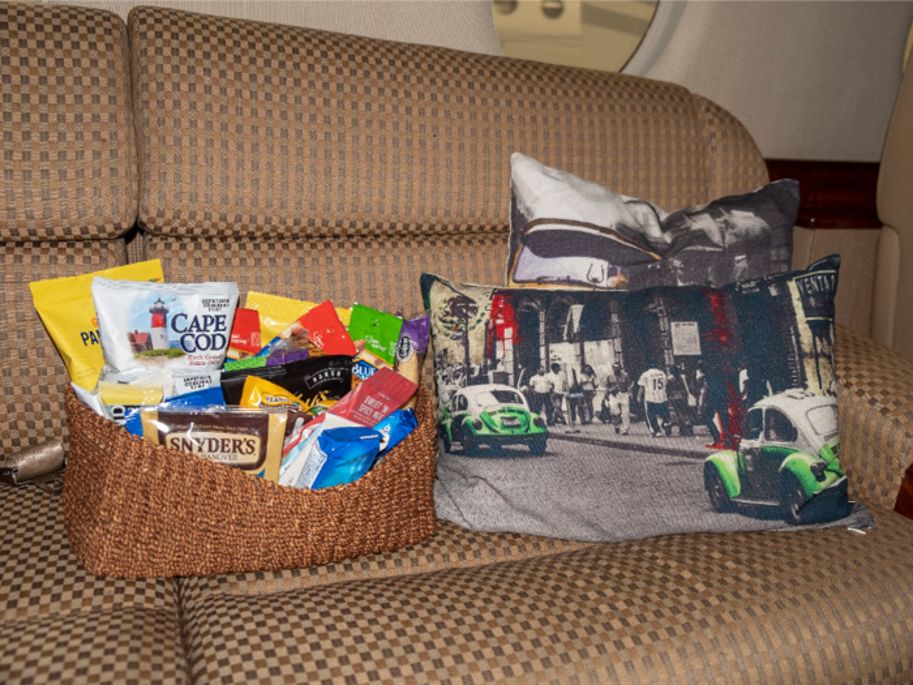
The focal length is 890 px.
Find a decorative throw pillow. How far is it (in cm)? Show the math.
Pixel: (641, 409)
Opposite edges: (441, 409), (836, 409)
Size in pixels = 836 - 441 = 395 px
Real size ≈ 46.1 cm
Depth = focal length · real size / size in pixels = 890 · 46.1 / 395 = 103.9 cm
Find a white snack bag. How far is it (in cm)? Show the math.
Pixel: (164, 324)
Opposite edges: (98, 321), (230, 326)
Size in pixels = √((230 - 98)² + (326 - 321)²) = 132 px
Real size ≈ 15.0 cm
Depth = focal length · real size / size in pixels = 890 · 15.0 / 132 = 101.1 cm
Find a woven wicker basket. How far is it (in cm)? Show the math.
Pixel: (232, 505)
Opposite edges: (63, 502), (433, 508)
Size in pixels = √((433 - 63)² + (508 - 502)²) = 370 px
Real size ≈ 38.5 cm
Depth = focal length · real size / size in pixels = 890 · 38.5 / 370 = 92.6 cm
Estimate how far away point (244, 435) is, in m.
0.92
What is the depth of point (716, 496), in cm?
102.5
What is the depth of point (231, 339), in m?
1.08
